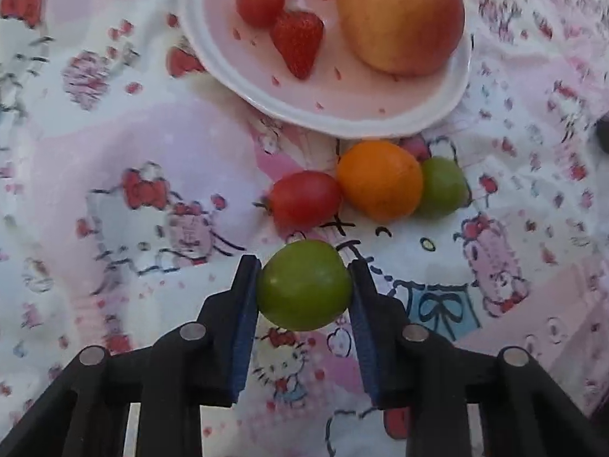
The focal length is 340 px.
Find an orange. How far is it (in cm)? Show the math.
Location: (381, 180)
Edges: (345, 154), (418, 205)
Size in the image = √((418 − 345)² + (205 − 154)²) = 89 px
Real size ≈ 4.3 cm
Depth = focal length × real size ÷ size in the image = 340 × 4.3 ÷ 89 = 16.4 cm
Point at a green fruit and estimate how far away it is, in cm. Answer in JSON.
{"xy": [304, 287], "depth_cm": 10.1}
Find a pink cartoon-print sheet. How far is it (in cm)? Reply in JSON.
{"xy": [62, 185], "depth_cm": 13.4}
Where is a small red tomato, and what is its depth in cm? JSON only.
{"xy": [258, 0], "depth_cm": 18.4}
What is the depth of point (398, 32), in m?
0.169
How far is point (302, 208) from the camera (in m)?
0.158
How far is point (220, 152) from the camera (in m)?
0.168
